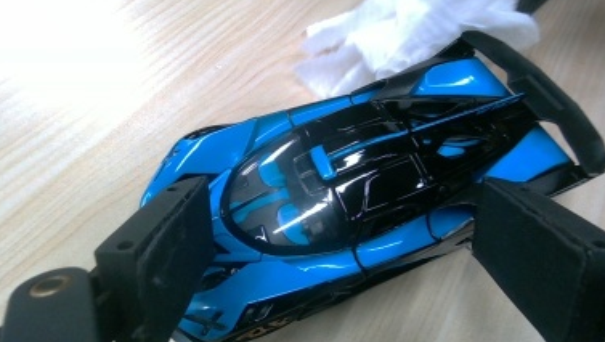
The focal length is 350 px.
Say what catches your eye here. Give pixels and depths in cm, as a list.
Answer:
- toy car (347, 191): 8.9 cm

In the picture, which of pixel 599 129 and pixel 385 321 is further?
pixel 599 129

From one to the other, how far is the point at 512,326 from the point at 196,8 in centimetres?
20.3

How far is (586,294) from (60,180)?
0.16 meters

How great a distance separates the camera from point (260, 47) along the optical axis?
175 mm

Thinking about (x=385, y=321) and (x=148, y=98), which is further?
(x=148, y=98)

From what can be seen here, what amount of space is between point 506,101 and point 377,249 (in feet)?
0.19

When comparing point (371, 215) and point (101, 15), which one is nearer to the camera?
point (371, 215)

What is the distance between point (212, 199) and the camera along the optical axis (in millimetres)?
97

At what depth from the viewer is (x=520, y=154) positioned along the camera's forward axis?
9.6cm

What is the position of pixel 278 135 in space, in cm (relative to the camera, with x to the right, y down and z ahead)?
(-0.7, -1.0, 10.3)

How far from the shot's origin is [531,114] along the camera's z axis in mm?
100

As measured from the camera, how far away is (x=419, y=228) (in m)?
0.09

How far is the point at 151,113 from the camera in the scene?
153 mm

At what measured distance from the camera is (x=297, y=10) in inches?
7.51

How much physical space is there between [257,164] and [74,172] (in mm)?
85

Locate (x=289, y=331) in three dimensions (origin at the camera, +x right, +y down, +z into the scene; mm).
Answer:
(-4, 50, 108)

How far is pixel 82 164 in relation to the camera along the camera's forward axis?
13.9cm
